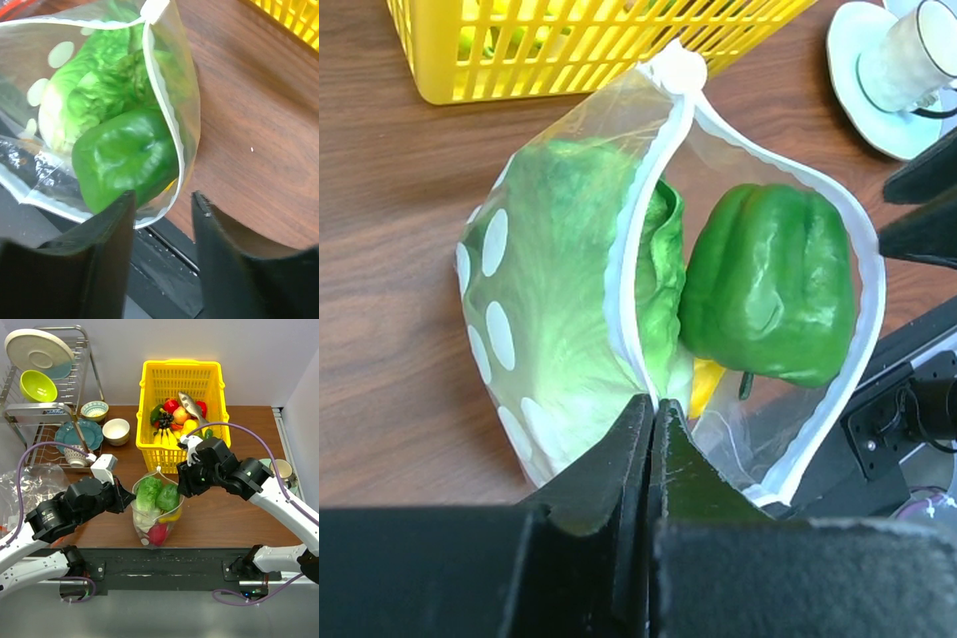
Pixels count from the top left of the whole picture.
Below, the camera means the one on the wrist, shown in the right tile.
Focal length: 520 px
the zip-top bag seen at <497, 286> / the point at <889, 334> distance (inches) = 18
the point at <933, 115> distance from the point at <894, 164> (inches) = 3
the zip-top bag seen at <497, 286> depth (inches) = 9
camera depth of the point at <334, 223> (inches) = 14
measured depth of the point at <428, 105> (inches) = 15
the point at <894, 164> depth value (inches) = 24
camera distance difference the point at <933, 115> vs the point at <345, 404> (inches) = 10
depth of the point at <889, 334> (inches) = 22
